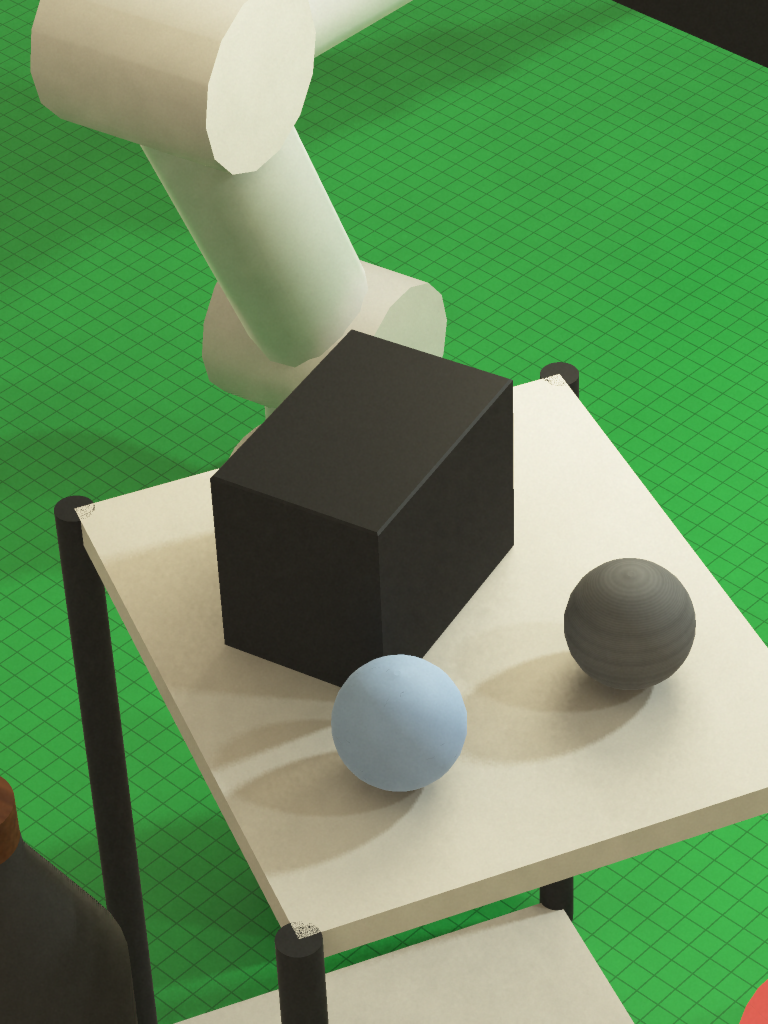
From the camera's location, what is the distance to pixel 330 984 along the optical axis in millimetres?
1271

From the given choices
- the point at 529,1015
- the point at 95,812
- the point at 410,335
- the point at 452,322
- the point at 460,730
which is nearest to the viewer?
the point at 460,730

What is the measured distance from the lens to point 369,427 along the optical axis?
38.76 inches

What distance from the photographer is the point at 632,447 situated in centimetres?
155.9

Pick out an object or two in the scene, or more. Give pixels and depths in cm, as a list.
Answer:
- box (364, 509): 95.3 cm

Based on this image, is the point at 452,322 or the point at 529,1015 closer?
the point at 529,1015

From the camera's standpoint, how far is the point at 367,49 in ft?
6.13

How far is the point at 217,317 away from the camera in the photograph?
143.2cm

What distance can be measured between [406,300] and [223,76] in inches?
9.10

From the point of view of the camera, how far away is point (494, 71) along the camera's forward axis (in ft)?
6.05

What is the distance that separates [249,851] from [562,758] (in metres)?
0.10

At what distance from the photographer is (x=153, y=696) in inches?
56.19

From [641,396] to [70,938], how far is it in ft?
2.29

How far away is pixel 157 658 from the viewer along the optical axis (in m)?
1.01

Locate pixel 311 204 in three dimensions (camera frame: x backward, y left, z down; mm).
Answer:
(-1333, 32, -135)

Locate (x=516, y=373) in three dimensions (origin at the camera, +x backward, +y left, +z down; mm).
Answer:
(-1610, -70, -73)

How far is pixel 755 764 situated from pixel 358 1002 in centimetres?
34.9
